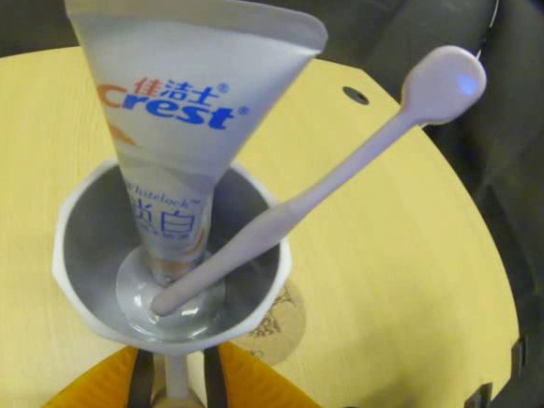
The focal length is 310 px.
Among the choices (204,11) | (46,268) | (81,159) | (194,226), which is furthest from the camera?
(81,159)

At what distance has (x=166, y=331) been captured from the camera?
0.140 metres

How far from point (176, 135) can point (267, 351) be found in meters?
0.219

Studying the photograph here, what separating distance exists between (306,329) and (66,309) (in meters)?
0.204

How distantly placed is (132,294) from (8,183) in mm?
204

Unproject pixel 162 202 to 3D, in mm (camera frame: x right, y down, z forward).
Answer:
(-33, -1, 87)

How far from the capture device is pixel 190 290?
11.4cm

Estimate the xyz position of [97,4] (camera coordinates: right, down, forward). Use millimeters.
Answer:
(-31, -48, 41)

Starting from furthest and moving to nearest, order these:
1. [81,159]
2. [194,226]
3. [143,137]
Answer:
[81,159] > [194,226] > [143,137]

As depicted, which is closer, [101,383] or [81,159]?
[101,383]

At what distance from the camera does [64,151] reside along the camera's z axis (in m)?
0.254

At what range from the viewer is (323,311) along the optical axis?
0.865 ft

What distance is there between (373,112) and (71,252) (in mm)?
581

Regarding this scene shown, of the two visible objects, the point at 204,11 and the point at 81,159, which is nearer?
the point at 204,11

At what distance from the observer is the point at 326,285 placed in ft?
0.923

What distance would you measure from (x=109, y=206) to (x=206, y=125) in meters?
0.082

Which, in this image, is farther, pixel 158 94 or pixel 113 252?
pixel 113 252

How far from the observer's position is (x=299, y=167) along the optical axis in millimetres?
362

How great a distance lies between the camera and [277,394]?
9.1 centimetres

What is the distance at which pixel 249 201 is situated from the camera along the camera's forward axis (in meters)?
0.130

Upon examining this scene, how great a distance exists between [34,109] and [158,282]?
318 mm

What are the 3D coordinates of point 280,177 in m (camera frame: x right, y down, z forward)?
(0.011, -0.033, 0.339)

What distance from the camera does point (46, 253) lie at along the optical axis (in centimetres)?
19.2
